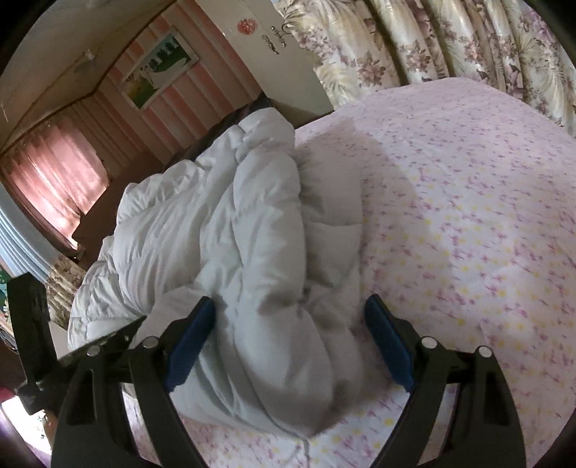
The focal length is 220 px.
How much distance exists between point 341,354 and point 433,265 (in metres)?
0.07

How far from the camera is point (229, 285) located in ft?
0.38

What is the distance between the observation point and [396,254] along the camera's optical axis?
0.393 feet

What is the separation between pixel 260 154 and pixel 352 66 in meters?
0.30

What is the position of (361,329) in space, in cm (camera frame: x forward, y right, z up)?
(10.5, 3.9, -4.9)

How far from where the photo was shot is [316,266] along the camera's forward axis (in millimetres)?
116

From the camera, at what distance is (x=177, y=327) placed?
8.0cm

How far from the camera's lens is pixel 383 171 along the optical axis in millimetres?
168

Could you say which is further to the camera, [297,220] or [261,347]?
[297,220]

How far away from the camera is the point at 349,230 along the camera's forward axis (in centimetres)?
13.3

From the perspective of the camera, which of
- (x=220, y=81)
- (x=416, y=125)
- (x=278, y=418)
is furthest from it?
(x=220, y=81)

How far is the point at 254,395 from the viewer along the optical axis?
75 millimetres

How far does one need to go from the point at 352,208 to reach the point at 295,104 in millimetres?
2454

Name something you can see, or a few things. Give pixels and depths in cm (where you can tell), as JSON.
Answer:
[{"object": "jacket", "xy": [259, 259], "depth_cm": 10.4}, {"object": "red-curtained window", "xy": [58, 173]}, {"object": "pink flowered sheet", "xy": [468, 216], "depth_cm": 10.4}]

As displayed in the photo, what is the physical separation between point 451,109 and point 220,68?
120.78 inches

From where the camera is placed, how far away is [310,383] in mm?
72

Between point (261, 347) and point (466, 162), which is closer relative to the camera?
point (261, 347)

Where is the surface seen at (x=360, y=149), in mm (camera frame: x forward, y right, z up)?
(206, 73, 90)
